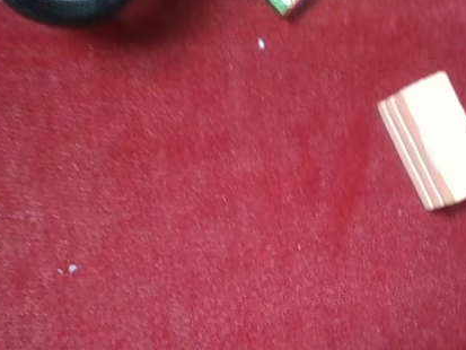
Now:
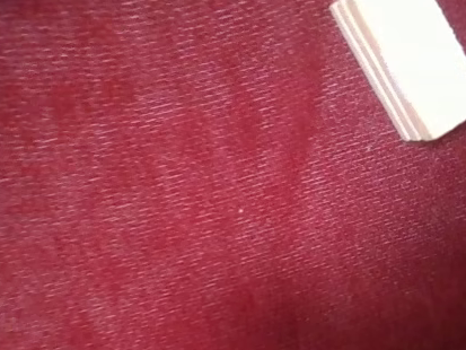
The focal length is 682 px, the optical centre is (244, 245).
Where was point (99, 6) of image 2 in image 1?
[212, 82]
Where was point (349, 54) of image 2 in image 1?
[389, 142]
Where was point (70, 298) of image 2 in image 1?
[157, 301]
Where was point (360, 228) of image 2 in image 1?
[390, 275]
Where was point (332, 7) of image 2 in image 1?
[379, 107]
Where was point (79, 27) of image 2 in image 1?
[195, 95]
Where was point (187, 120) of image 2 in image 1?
[266, 172]
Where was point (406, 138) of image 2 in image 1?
[429, 207]
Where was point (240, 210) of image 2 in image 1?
[299, 248]
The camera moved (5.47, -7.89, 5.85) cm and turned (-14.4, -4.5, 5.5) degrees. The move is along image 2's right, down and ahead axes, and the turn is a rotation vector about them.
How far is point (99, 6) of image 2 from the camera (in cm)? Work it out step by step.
Match in image 1: (212, 82)
Lens distortion: small
With the camera's turn undone = (212, 82) rotated by (14.4, 4.5, -5.5) degrees = (239, -113)
Parallax in x = 239 - 99 = 140 px
Pixels from centre = 239 - 244 = -5 px
Depth = (focal length × move right - pixels from centre × move ahead) / parallax = (682 × 5.47 - (-5) × 5.85) / 140 = (3730.54 - (-29.25)) / 140 = 3759.79 / 140 = 26.9 cm
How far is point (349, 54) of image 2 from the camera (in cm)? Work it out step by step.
Match in image 1: (389, 142)
Lens distortion: small
With the camera's turn undone = (389, 142) rotated by (14.4, 4.5, -5.5) degrees = (439, -66)
Parallax in y = -66 - 54 = -120 px
Pixels from centre = -66 - 245 = -311 px
Depth = (focal length × move down - pixels from centre × move ahead) / parallax = (682 × (-7.89) - (-311) × 5.85) / (-120) = (-5380.98 - (-1819.35)) / (-120) = -3561.63 / (-120) = 29.7 cm
